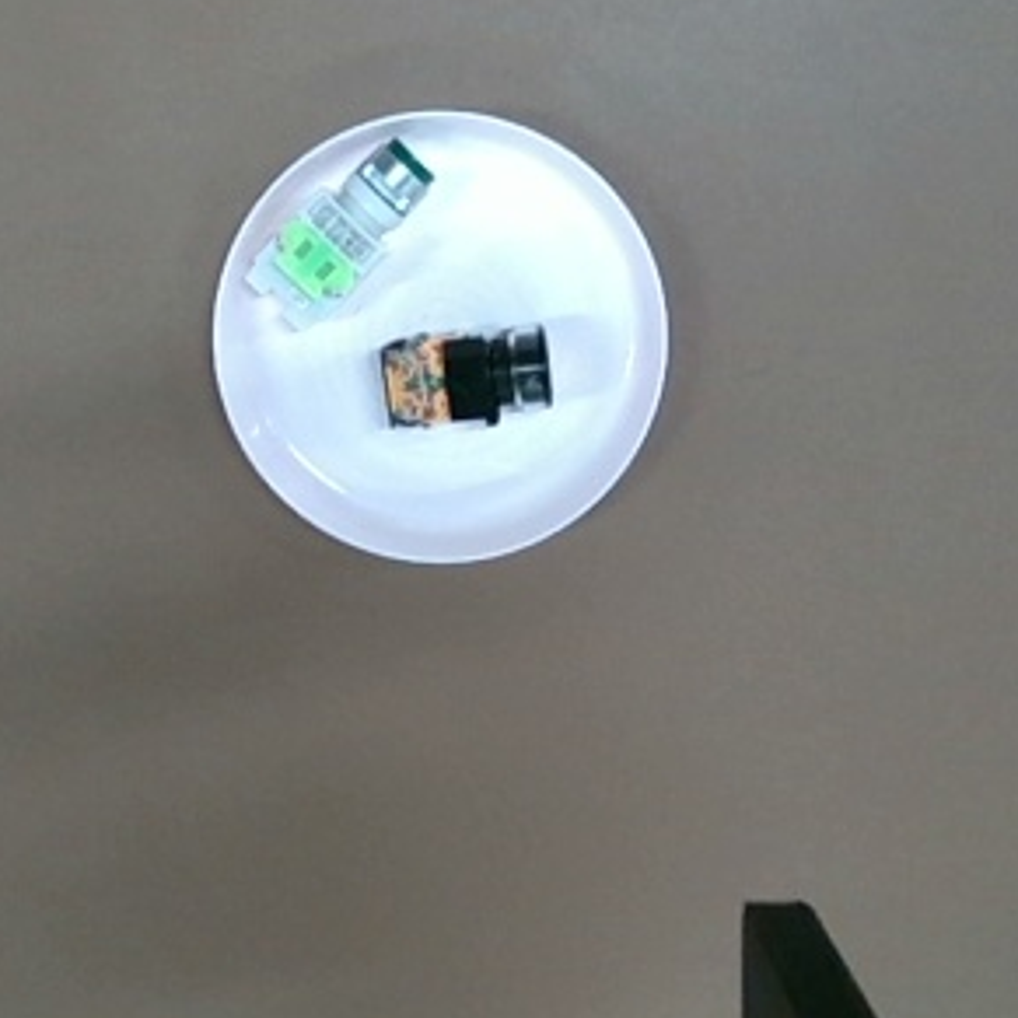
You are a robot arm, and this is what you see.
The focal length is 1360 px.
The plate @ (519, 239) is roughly 18.4 cm across.
